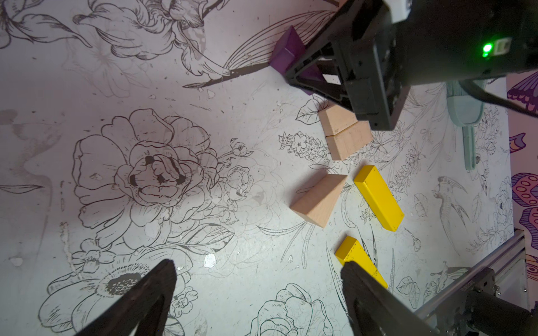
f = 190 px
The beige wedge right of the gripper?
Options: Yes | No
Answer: Yes
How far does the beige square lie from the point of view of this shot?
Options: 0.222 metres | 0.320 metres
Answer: 0.222 metres
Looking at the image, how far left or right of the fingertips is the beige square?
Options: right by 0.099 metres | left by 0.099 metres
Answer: right by 0.099 metres
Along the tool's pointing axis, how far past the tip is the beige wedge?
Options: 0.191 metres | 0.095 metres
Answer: 0.095 metres
